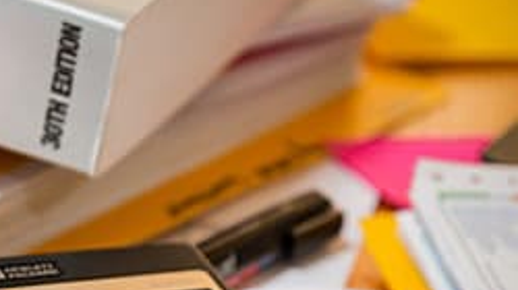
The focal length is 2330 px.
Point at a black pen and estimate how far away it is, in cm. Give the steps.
Position in the image: (272, 237)
Opposite edges: (212, 264), (336, 210)
Span in pixels = √((336 - 212)² + (264 - 210)²) = 135 px
Physical span ≈ 4.0 cm
Depth = focal length · physical span / span in pixels = 2330 · 4.0 / 135 = 69.0 cm
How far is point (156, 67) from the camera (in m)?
0.65
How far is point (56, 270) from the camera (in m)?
0.62
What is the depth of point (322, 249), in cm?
70.5
